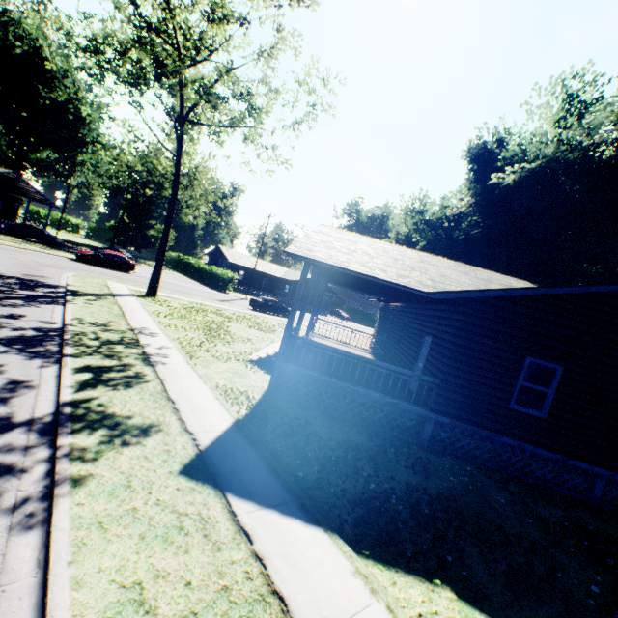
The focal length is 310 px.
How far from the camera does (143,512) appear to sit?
4.08 meters

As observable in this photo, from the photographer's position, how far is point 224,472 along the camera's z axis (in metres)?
5.36

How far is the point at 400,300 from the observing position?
17250 mm

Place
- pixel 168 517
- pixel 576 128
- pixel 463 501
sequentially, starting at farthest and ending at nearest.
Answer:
pixel 576 128 → pixel 463 501 → pixel 168 517

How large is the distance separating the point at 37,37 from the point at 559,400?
79497 millimetres

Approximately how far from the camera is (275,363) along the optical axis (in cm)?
988

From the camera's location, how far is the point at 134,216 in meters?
61.4

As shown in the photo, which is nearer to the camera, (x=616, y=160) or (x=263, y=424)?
(x=263, y=424)

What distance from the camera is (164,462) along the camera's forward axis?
16.9 ft

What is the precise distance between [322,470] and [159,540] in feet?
11.4

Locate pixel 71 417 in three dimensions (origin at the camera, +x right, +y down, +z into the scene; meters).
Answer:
(-4.29, 1.97, 5.59)

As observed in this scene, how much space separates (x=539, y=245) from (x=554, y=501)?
19970mm

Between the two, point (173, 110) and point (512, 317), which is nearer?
point (512, 317)

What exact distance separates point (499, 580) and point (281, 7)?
20967 millimetres

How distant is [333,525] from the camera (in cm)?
502

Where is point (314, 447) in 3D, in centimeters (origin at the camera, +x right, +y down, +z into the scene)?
(12, 324, 721)

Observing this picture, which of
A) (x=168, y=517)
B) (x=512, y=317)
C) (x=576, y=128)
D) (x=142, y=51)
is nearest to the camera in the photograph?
(x=168, y=517)

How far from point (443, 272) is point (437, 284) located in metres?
1.99

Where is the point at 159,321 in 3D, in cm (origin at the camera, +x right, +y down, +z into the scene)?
(-736, 60, 1523)

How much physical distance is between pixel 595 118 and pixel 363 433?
86.7ft

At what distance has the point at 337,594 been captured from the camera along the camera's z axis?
377 centimetres

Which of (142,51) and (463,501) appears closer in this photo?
(463,501)

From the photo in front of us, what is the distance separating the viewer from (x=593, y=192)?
2291 cm
